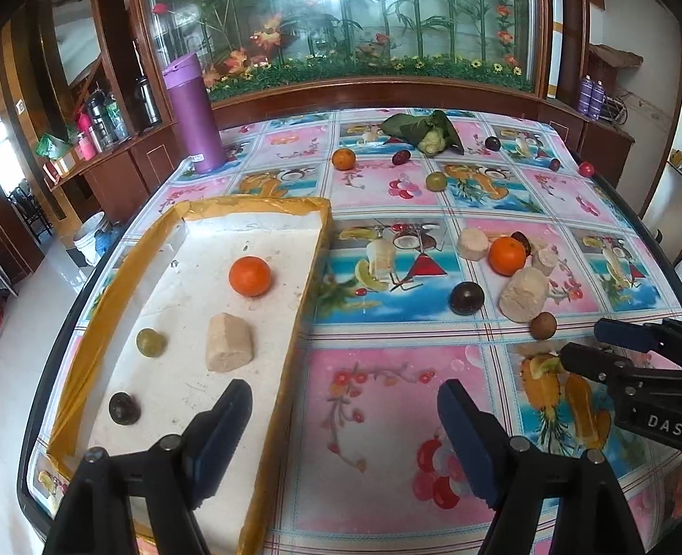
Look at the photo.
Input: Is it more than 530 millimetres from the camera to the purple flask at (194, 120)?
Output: No.
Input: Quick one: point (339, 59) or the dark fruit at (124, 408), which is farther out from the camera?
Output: Point (339, 59).
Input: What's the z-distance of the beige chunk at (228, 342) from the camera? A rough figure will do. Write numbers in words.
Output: One hundred eighty millimetres.
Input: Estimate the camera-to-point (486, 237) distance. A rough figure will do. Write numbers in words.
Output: Two hundred forty-six millimetres.
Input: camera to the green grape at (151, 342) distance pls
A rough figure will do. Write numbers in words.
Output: One hundred ninety-nine millimetres.
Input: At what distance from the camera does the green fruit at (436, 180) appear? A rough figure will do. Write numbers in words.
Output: Three hundred eighteen millimetres.
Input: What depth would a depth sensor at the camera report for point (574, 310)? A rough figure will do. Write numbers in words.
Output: One hundred ninety-nine millimetres.
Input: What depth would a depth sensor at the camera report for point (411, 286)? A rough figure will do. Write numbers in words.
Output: Two hundred thirty-six millimetres.
